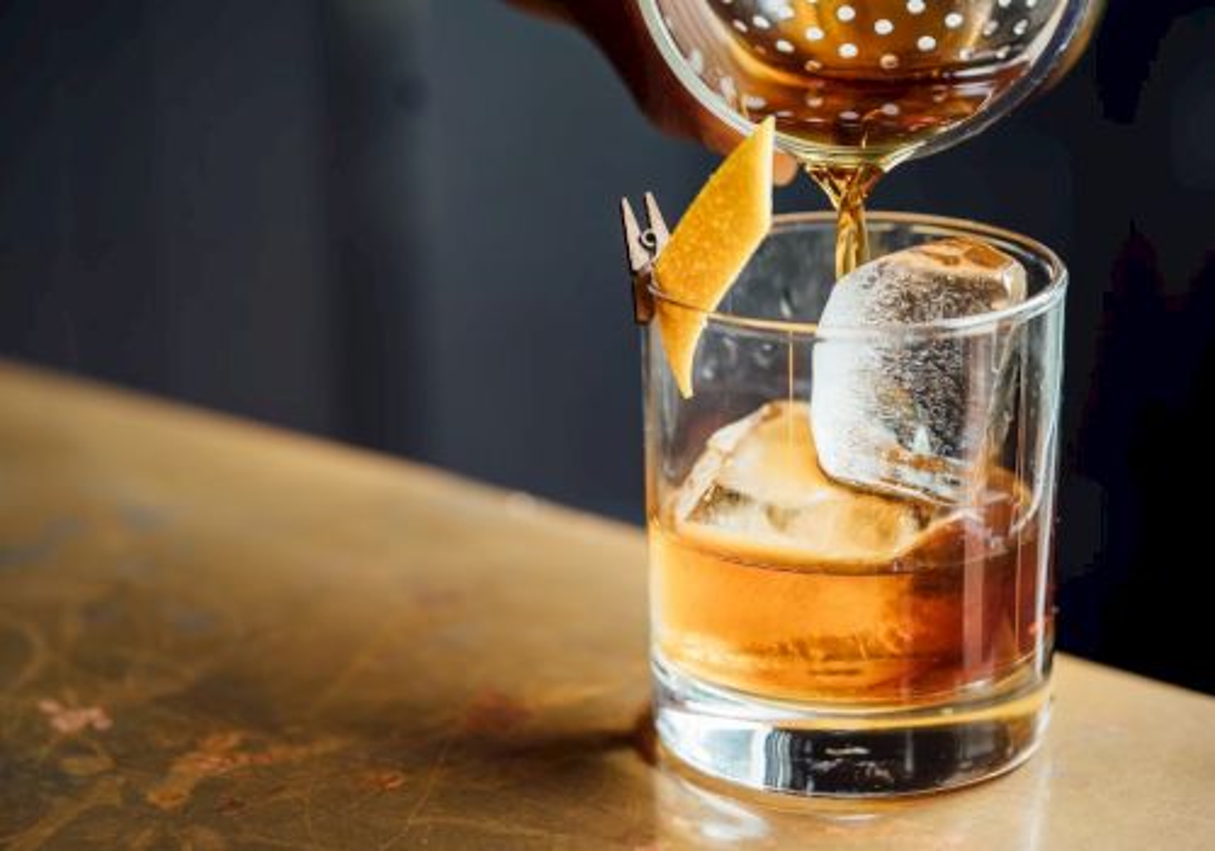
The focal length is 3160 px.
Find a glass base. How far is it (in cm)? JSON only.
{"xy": [849, 737], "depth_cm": 61.8}
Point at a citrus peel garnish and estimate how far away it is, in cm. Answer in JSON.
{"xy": [713, 249], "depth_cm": 62.0}
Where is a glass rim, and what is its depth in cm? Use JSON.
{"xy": [922, 327], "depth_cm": 59.4}
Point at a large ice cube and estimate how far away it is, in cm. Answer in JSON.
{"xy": [914, 373], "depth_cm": 59.9}
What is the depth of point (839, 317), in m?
0.610
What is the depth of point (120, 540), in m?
0.795
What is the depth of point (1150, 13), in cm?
72.3
